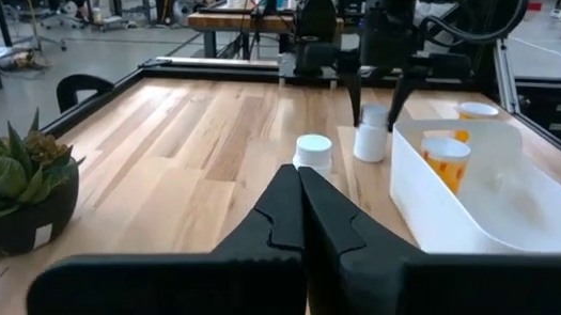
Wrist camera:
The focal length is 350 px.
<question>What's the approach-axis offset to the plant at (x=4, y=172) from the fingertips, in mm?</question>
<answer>127 mm</answer>
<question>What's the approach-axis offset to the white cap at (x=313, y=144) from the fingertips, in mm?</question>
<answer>229 mm</answer>
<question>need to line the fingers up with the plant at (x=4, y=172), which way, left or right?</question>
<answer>left</answer>
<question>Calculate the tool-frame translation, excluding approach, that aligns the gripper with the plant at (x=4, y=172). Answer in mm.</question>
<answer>205 mm to the left, 63 mm down</answer>
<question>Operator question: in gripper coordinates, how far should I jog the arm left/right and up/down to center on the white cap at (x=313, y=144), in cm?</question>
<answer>3 cm to the right, 8 cm down</answer>
